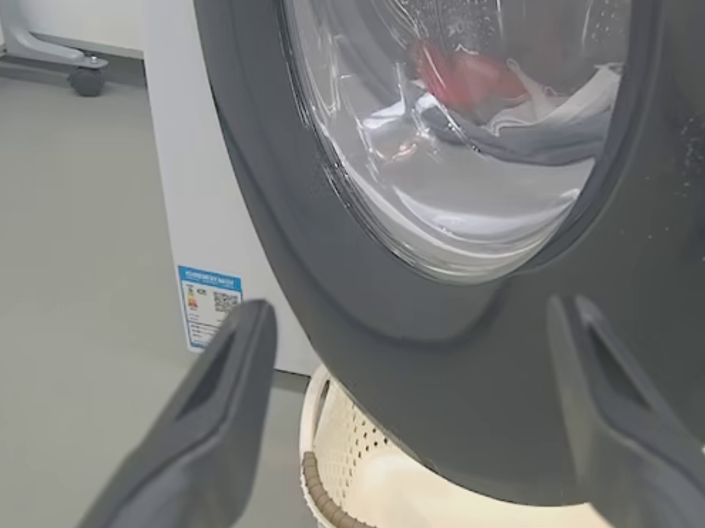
### what depth is the spot at x=430, y=493 at
Measure in inches. Reply in plain English.
Depth: 24.5 inches.

### which is nearer, the spot at x=6, y=154 or the spot at x=183, y=326
Reply in plain English.
The spot at x=183, y=326, by the look of it.

### I want to know how far the spot at x=130, y=83 is from the camera. Measure in inches. Reply in plain English.
It's roughly 52.5 inches from the lens.

